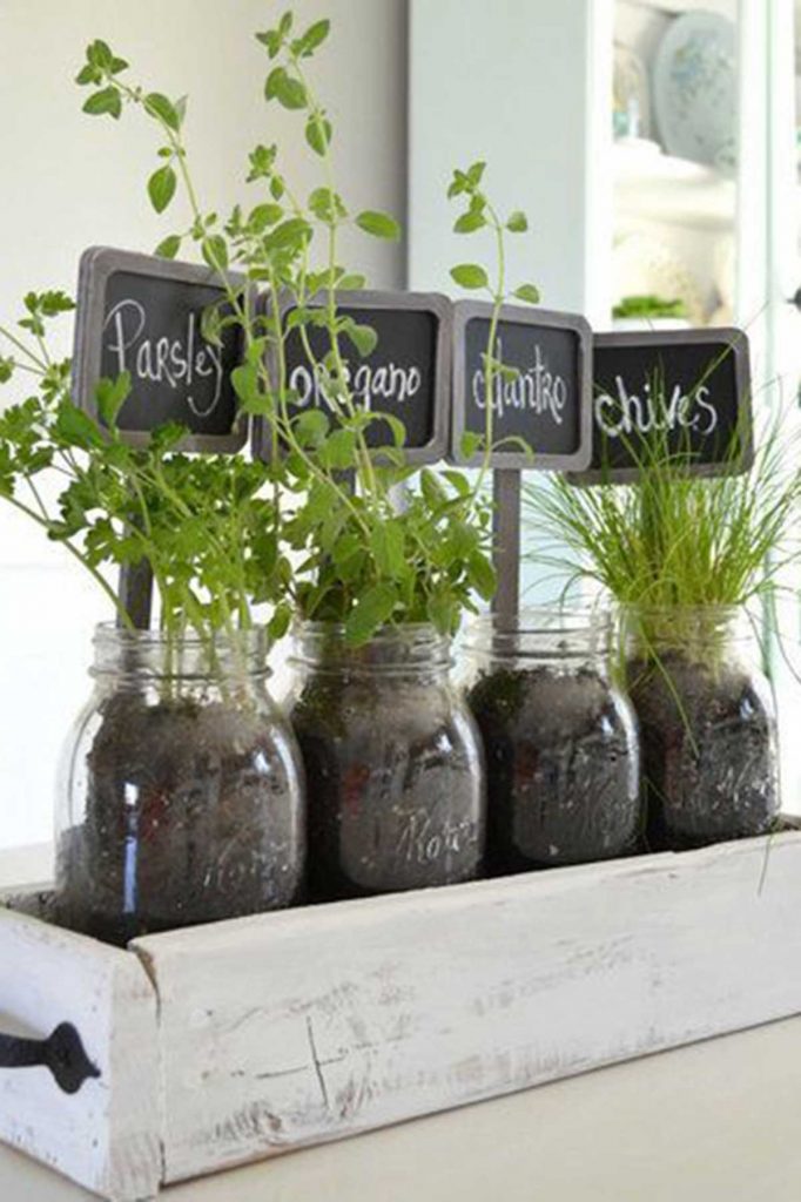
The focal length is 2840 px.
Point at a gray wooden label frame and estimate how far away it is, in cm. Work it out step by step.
Location: (94, 336)
Edges: (94, 247), (190, 451)
Size in the image = sqrt((190 - 94)^2 + (451 - 247)^2) = 225 px
Actual size: about 9.7 cm
Distance from the camera = focal length * actual size / size in the image = 2840 * 9.7 / 225 = 122.4 cm
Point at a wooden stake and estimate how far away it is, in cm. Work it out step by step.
Location: (506, 540)
Edges: (505, 467), (506, 616)
Size in the image = sqrt((506 - 505)^2 + (616 - 467)^2) = 149 px
Actual size: about 7.0 cm
Distance from the camera = focal length * actual size / size in the image = 2840 * 7.0 / 149 = 133.4 cm
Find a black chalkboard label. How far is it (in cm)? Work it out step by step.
Location: (157, 346)
Edges: (95, 248), (222, 450)
Size in the image = sqrt((222 - 95)^2 + (450 - 248)^2) = 239 px
Actual size: about 10.5 cm
Distance from the camera = focal length * actual size / size in the image = 2840 * 10.5 / 239 = 124.8 cm
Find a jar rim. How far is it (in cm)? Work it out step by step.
Location: (183, 648)
Edges: (96, 653), (267, 653)
Size in the image = 267 - 96 = 171 px
Actual size: about 7.1 cm
Distance from the camera = focal length * actual size / size in the image = 2840 * 7.1 / 171 = 117.9 cm
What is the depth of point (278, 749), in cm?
118.6
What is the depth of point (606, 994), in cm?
124.9
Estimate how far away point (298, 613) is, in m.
1.265
